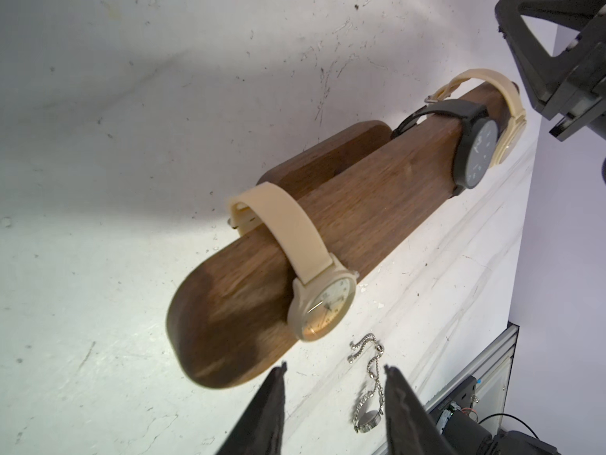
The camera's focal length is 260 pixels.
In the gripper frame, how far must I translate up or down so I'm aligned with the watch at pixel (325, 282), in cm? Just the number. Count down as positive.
-2.9
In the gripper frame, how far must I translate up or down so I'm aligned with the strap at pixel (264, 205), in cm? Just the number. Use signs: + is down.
-5.3
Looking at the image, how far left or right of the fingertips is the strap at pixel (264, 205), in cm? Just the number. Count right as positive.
-2.7
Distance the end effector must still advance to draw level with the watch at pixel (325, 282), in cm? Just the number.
1.7
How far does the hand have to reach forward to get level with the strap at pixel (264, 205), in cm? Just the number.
2.8
